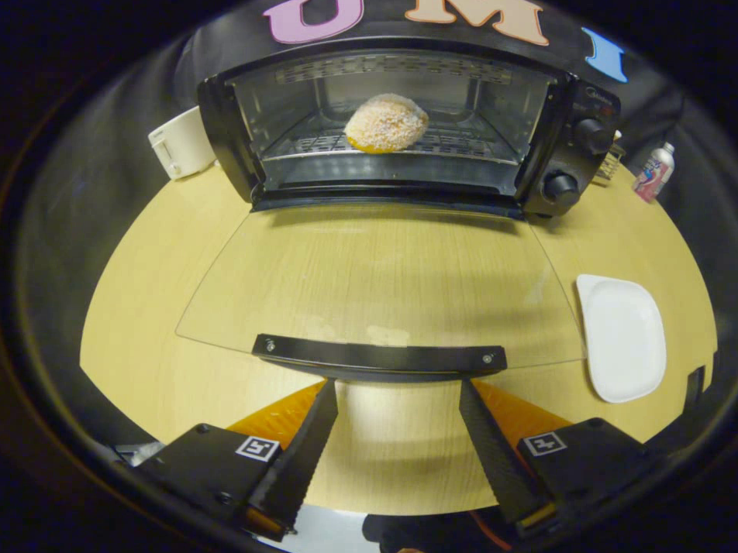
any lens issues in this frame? Yes, strong fisheye distortion with dark vignetting around the edges.
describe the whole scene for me A two-fingered gripper faces a black appliance with its glass door folded down over a light wood table. A white dish sits to the right, with a white container on the left and a small bottle at the back right. Large colored letters hang on the dark backdrop behind it all.
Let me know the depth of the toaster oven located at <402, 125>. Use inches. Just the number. 6.0
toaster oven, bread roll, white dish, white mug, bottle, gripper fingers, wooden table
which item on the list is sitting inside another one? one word Bread
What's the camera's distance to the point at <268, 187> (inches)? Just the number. 9.1
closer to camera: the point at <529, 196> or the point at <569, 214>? point at <529, 196>
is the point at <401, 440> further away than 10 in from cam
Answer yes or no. No
